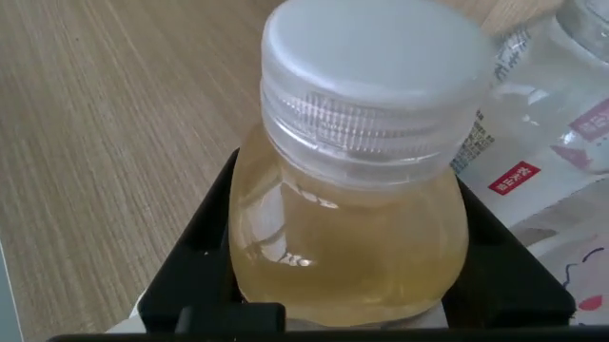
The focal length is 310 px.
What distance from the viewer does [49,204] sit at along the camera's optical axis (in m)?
0.202

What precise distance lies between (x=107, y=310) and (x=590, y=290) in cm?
24.2

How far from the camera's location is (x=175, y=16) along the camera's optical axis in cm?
31.8

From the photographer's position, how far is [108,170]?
0.220 m

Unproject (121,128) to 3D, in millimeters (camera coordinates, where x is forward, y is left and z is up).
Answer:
(239, 141, 31)

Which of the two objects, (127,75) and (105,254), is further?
(127,75)

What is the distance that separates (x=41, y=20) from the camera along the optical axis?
292 millimetres

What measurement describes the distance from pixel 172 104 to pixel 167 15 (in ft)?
0.409

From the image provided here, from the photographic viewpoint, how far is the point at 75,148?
0.226 metres

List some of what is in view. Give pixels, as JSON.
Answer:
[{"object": "white ribbed cap", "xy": [376, 66]}]

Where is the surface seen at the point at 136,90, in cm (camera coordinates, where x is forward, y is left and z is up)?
(26.1, 14.0, 6.6)

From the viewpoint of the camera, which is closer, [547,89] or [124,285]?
[547,89]

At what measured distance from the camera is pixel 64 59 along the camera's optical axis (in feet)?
0.886

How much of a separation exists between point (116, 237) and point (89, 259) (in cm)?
1.9

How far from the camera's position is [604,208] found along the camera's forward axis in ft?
0.524

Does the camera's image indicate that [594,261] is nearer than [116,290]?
Yes

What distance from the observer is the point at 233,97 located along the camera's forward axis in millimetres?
269

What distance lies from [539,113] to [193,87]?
25.0 centimetres
